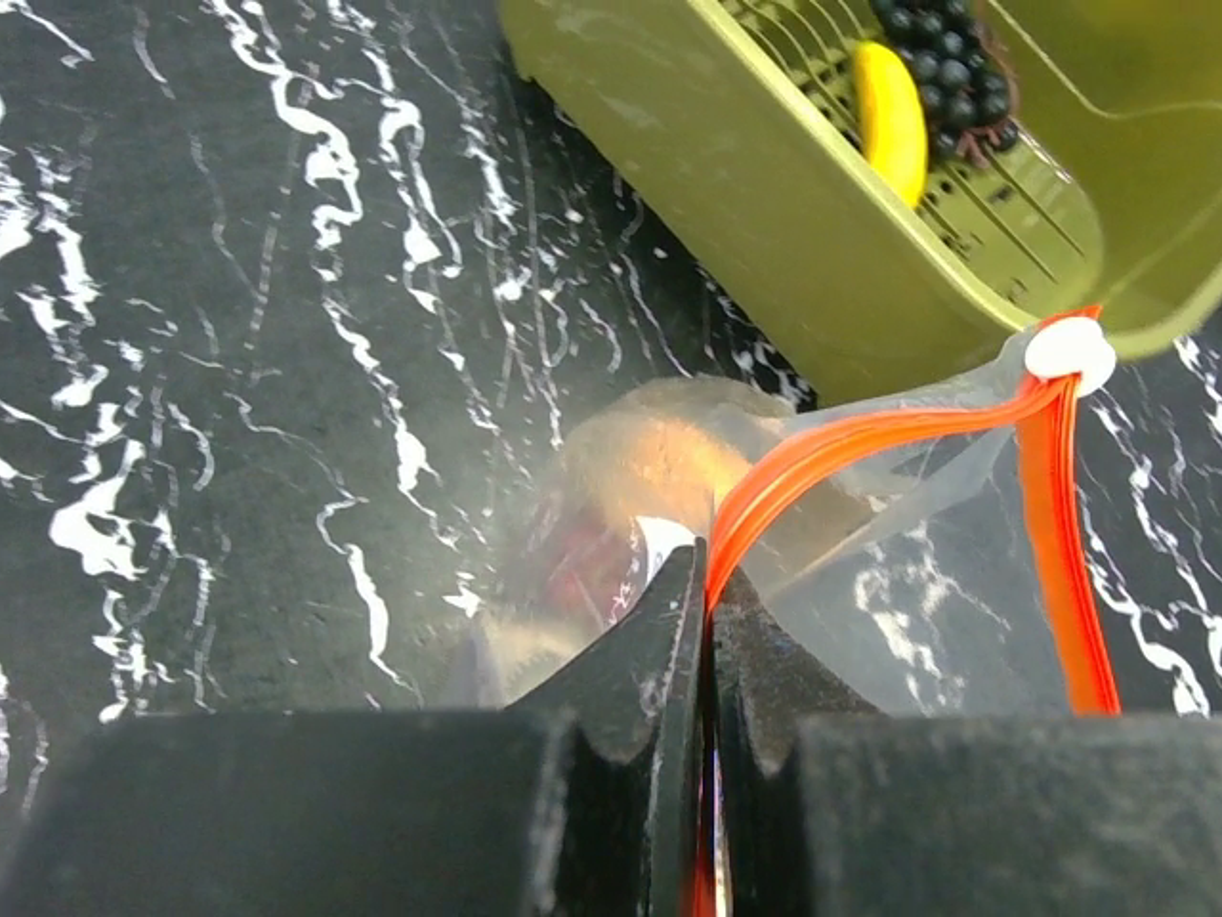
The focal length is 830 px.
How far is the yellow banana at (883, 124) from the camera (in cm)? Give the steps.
Physical size ≈ 3.2 cm
Endpoints: (862, 128), (922, 118)
Apparent size = √((922 - 862)² + (128 - 118)²) = 61 px
Distance = focal length · physical size / apparent size = 830 · 3.2 / 61 = 43.5 cm
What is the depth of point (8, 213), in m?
0.36
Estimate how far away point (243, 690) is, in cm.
33.2
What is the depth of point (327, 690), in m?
0.34
